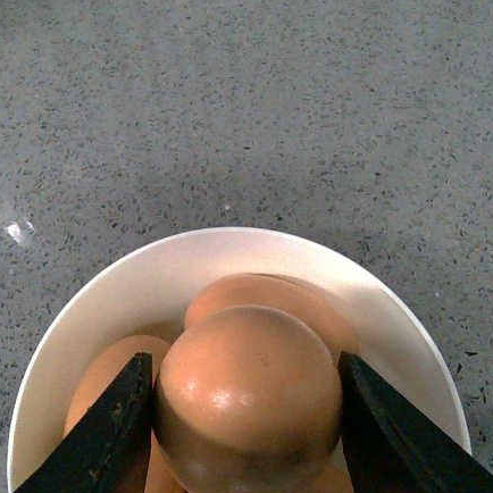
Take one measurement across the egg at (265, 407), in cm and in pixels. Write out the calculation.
Actual size: about 3.6 cm
Edges: (156, 401), (340, 412)
Apparent size = sqrt((340 - 156)^2 + (412 - 401)^2) = 184 px
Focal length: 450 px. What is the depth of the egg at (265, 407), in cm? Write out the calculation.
Distance = focal length * actual size / apparent size = 450 * 3.6 / 184 = 8.8 cm
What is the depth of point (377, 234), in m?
0.19
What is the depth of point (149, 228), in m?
0.20
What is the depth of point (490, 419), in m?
0.15
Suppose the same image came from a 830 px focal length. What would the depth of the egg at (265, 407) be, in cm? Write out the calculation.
Distance = focal length * actual size / apparent size = 830 * 3.6 / 184 = 16.2 cm
